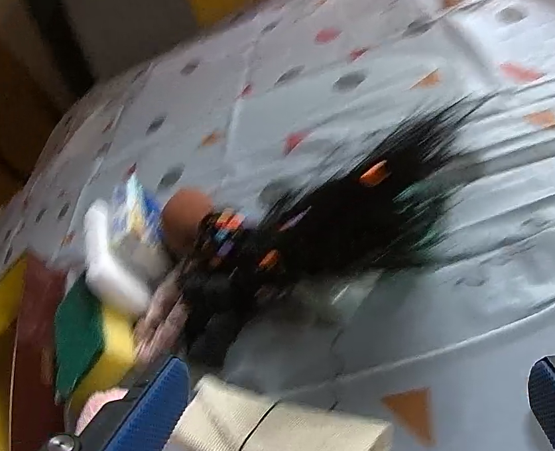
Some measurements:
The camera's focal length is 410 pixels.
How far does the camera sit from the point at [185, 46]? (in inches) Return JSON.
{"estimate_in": 26.0}
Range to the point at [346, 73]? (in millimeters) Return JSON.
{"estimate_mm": 373}
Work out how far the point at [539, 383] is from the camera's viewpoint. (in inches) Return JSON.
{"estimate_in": 3.4}
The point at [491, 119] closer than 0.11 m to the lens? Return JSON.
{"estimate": false}
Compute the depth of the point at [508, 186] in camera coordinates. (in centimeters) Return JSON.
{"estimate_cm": 21.4}
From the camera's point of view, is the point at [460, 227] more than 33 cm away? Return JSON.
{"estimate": false}
